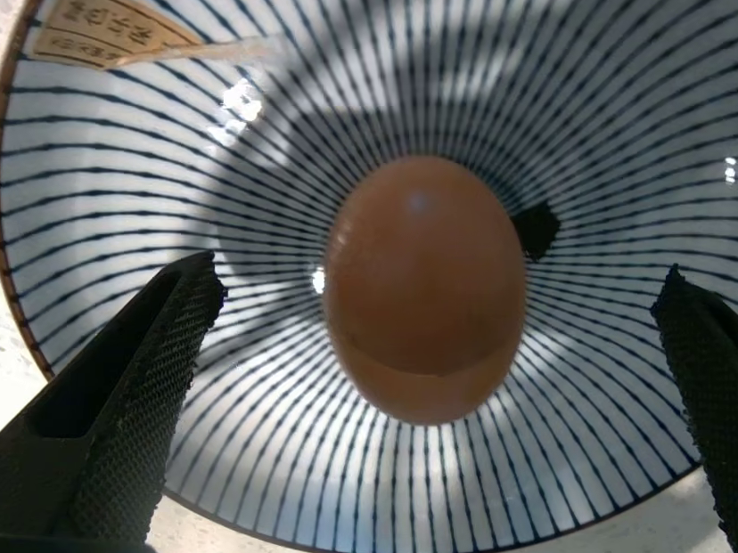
the egg at (426,287) real width (millimeters):
40
sensor-to-egg at (426,287) distance (millimeters):
108
camera range to the striped bowl at (701,126) (millimeters):
124
